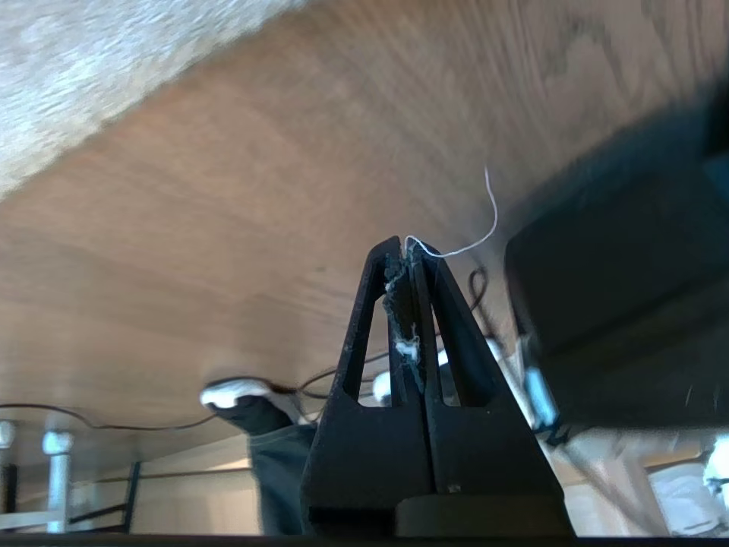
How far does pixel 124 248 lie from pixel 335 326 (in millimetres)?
362

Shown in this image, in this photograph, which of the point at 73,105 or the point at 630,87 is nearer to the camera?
the point at 73,105

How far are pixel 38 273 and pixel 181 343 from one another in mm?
253

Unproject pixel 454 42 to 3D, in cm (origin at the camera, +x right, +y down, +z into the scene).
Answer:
(5.6, -14.4, 30.7)

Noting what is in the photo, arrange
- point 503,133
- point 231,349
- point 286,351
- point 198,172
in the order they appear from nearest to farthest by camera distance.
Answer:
point 198,172
point 503,133
point 231,349
point 286,351

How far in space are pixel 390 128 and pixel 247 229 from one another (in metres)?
0.17

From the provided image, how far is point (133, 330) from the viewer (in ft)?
1.98

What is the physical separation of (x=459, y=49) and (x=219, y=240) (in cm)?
26.5

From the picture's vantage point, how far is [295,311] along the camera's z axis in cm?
65.4

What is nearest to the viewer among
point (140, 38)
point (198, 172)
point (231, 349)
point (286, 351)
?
point (140, 38)

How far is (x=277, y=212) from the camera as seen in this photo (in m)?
0.43

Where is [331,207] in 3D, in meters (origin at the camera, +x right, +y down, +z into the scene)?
(-0.030, -0.060, 0.447)

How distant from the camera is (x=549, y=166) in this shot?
1.512ft

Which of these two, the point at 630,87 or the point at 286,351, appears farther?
the point at 286,351

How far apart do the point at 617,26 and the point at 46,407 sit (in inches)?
37.35

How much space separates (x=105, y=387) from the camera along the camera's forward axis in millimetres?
784

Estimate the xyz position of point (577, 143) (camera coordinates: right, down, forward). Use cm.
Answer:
(18.9, -11.5, 43.7)

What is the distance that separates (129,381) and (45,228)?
1.509ft

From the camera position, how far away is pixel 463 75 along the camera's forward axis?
13.13 inches

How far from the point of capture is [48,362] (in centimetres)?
64.0

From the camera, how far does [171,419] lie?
108.6cm

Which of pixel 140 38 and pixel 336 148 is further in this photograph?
pixel 336 148

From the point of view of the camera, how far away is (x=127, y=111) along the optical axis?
0.972ft
